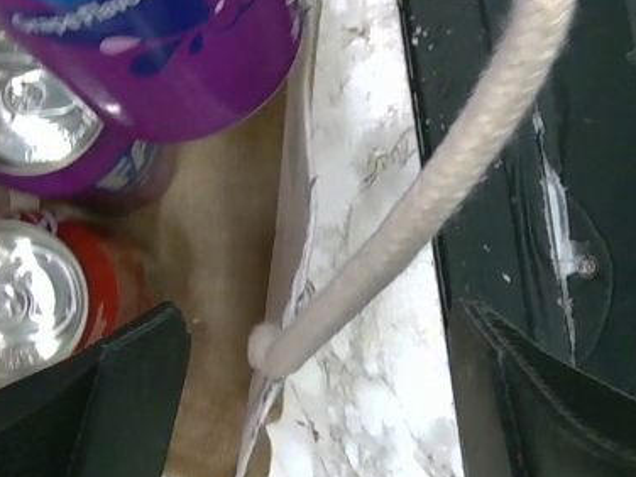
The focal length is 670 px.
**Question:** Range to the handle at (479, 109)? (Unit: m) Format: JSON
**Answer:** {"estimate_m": 0.111}

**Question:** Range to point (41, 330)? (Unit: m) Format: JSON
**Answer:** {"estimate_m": 0.220}

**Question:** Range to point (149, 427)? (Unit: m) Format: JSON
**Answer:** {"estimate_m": 0.123}

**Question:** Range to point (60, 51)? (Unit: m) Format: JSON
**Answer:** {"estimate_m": 0.133}

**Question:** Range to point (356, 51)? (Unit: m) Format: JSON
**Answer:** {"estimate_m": 0.349}

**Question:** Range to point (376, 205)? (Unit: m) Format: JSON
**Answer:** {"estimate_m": 0.346}

